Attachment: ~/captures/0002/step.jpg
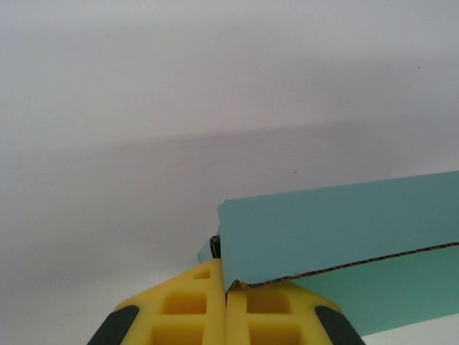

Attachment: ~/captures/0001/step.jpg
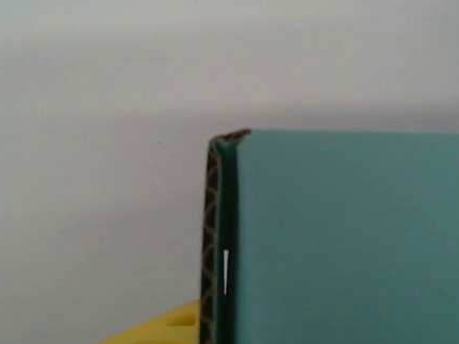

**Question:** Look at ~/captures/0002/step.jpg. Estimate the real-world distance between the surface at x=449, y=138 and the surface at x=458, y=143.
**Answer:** Between the surface at x=449, y=138 and the surface at x=458, y=143, the distance is 0.8 cm.

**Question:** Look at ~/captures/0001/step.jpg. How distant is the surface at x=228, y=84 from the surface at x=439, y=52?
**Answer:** A string stretched from the surface at x=439, y=52 to the surface at x=228, y=84 would measure 11.4 cm.

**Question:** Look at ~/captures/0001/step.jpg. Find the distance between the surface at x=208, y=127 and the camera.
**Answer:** The camera is separated from the surface at x=208, y=127 by 18.4 cm.

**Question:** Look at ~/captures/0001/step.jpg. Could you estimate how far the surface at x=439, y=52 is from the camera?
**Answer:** The surface at x=439, y=52 sits 21.6 cm from the camera.

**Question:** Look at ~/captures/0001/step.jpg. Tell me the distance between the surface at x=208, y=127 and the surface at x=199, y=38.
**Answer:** Between the surface at x=208, y=127 and the surface at x=199, y=38, the distance is 5.3 cm.

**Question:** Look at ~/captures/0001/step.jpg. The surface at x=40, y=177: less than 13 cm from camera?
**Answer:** No.

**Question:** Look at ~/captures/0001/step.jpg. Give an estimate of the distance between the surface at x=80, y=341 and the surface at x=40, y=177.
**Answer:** The 3D distance between the surface at x=80, y=341 and the surface at x=40, y=177 comes to 6.6 cm.

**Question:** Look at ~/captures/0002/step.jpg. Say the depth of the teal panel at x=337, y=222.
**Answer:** The teal panel at x=337, y=222 has a depth from the camera of 8.8 cm.

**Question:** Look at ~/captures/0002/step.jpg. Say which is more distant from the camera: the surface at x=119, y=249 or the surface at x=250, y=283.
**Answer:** When the surface at x=119, y=249 and the surface at x=250, y=283 are compared by camera distance, the farther is the surface at x=119, y=249.

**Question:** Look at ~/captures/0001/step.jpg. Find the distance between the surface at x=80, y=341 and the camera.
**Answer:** Looking through the camera, the surface at x=80, y=341 is about 14.2 cm away.

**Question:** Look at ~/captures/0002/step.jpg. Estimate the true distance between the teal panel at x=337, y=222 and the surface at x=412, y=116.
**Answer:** The teal panel at x=337, y=222 and the surface at x=412, y=116 sit about 20.0 cm from each other.

